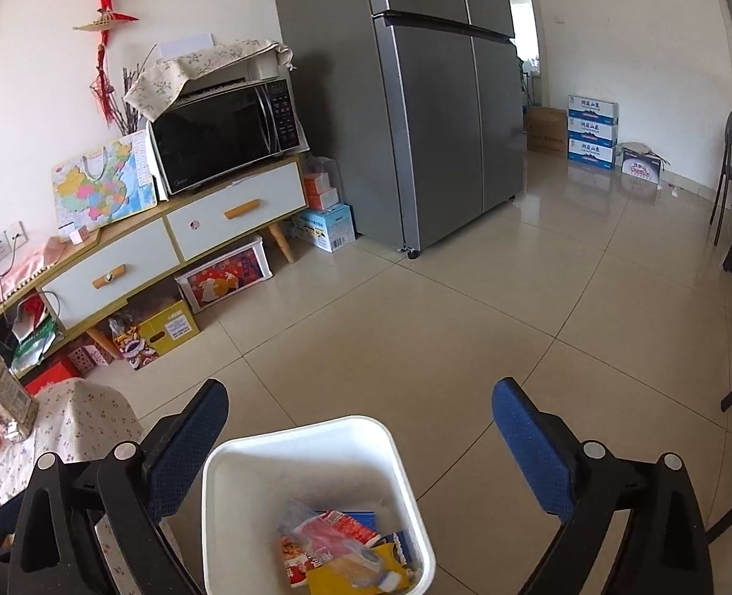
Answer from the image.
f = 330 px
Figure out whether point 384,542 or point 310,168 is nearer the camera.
point 384,542
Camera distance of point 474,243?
around 1.164 m
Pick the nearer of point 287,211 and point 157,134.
point 157,134
